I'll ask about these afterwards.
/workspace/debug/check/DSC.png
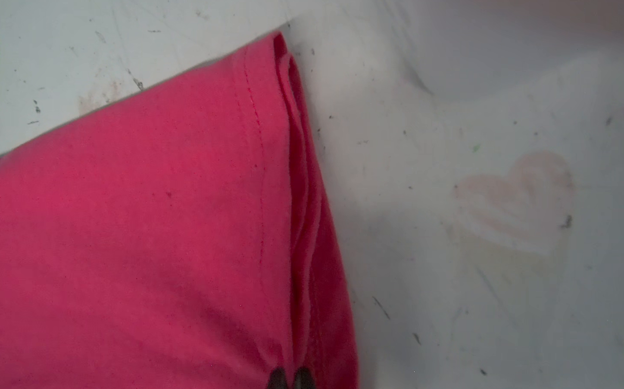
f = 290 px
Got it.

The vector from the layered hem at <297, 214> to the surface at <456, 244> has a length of 6 cm.
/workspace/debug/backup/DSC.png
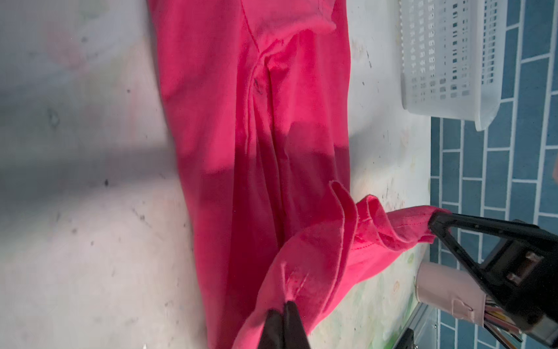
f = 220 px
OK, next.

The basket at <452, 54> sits 32 cm from the camera.
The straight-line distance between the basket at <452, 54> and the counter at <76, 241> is 46 cm.
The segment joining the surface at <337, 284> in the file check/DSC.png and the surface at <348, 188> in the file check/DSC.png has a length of 4 cm.
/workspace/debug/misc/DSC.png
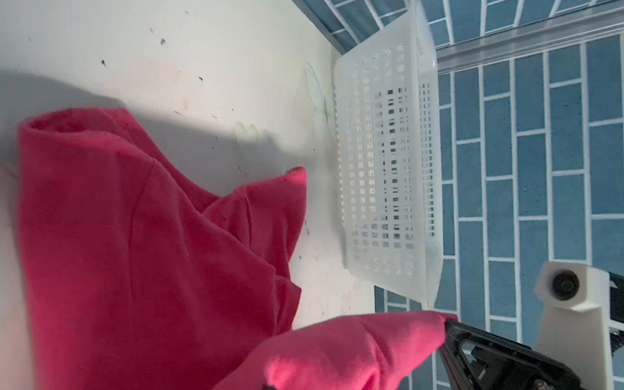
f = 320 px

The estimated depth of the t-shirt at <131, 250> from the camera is 14 cm.
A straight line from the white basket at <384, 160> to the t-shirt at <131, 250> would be 34 cm long.
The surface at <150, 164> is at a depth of 15 cm.
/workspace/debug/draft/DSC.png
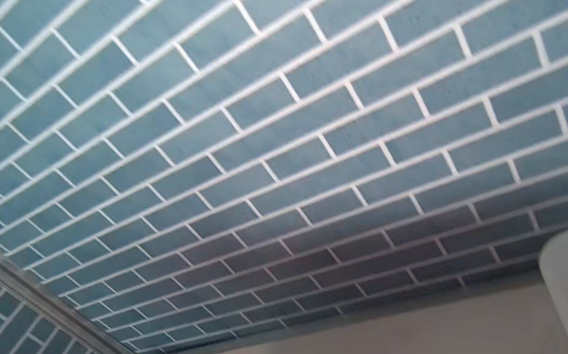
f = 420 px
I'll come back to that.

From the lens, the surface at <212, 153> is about 57 cm away.
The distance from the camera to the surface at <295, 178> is 56 cm.
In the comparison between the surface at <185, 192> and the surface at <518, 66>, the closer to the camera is the surface at <518, 66>.
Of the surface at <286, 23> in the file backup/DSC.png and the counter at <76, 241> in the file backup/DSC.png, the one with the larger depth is the surface at <286, 23> in the file backup/DSC.png.
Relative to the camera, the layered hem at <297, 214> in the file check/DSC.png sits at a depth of 11 cm.
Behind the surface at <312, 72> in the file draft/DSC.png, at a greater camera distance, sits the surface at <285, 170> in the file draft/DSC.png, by 9 cm.
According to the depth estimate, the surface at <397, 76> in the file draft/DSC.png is 43 cm from the camera.
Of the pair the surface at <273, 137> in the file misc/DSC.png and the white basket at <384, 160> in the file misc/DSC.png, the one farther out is the white basket at <384, 160> in the file misc/DSC.png.
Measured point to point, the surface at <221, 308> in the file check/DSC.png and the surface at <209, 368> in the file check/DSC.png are 2 cm apart.
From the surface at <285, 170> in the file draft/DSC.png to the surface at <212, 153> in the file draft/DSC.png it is 10 cm.
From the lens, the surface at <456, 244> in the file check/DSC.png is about 11 cm away.
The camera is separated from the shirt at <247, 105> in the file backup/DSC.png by 16 cm.
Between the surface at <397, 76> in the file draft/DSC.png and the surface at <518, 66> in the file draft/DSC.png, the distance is 12 cm.
